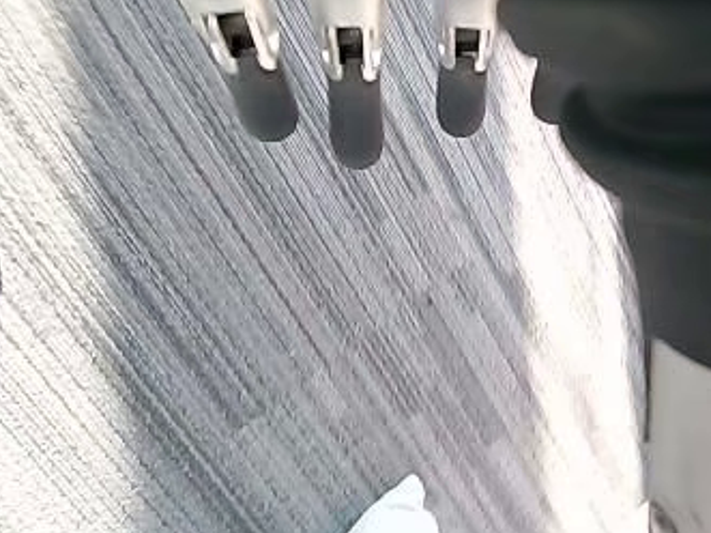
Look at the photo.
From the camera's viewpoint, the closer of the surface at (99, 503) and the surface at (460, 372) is the surface at (99, 503).
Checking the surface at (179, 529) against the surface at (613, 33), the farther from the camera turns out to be the surface at (179, 529).
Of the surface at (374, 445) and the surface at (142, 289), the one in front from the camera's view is the surface at (142, 289).
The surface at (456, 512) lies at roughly 0.74 metres from the camera.
